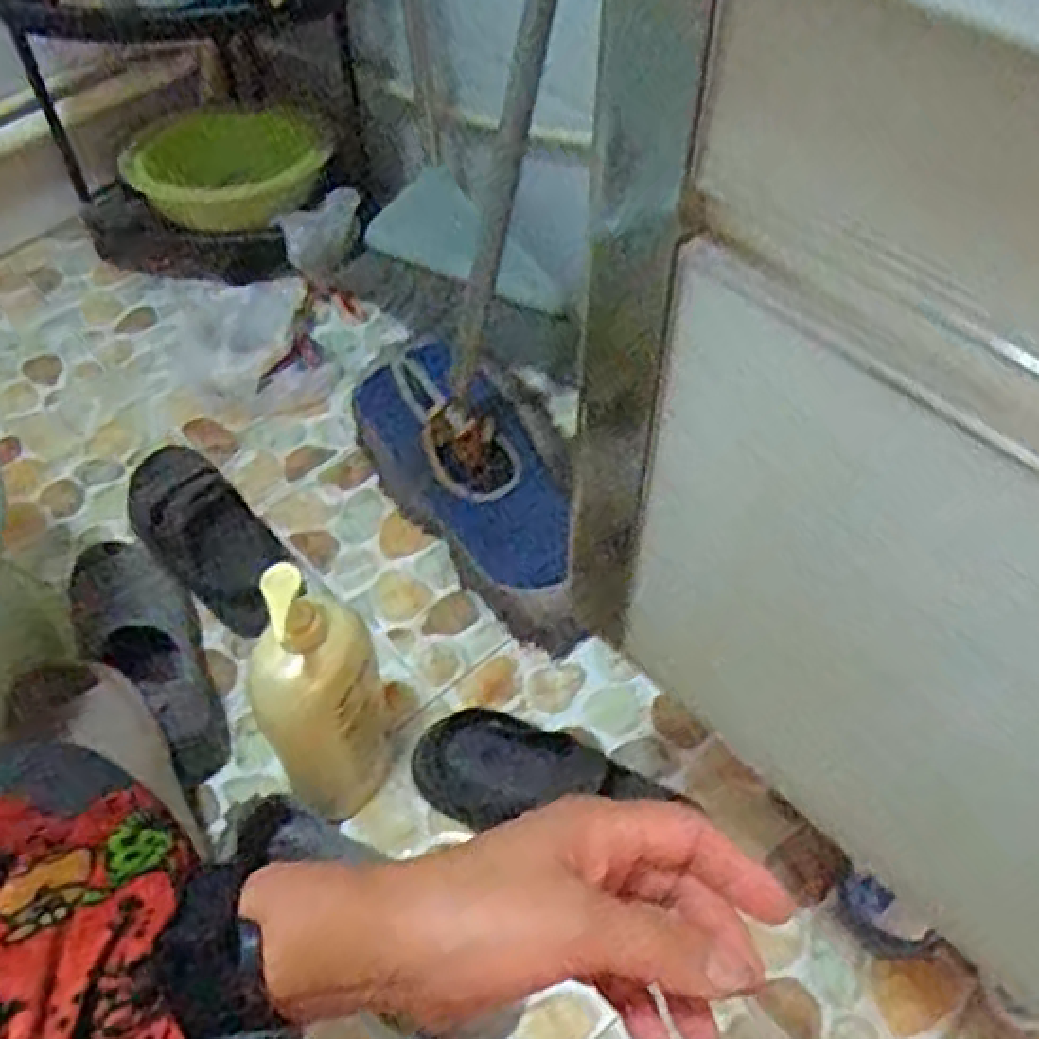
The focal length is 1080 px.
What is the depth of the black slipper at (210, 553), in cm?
111.3
